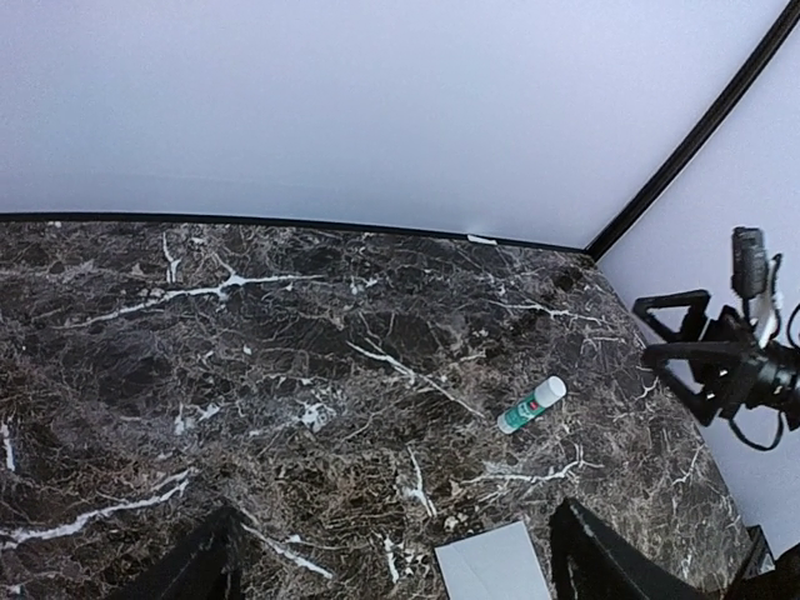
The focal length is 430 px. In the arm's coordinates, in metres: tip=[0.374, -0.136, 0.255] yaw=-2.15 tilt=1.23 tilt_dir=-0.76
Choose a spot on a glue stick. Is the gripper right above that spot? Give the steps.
Glue stick: pixel (551, 390)
Spot straight below the gripper: (252, 591)
Offset right in the image ≈ 0.243 m
Offset up in the image ≈ 0.185 m
Image right, in the arm's axes = (cos(yaw), sin(yaw)) = (cos(-2.15), sin(-2.15)) = (-0.547, -0.837)
Image up, in the arm's axes = (-sin(yaw), cos(yaw)) = (0.837, -0.547)
Move = offset right × image right + offset up × image up = 0.243 × (-0.547, -0.837) + 0.185 × (0.837, -0.547) = (0.022, -0.305) m
Target = tip + move = (0.374, -0.136) + (0.022, -0.305) = (0.396, -0.441) m
Distance to move = √(0.022² + (-0.305)²) = 0.306 m
Lined up (within 0.02 m)? 0.306 ≥ 0.02, so no
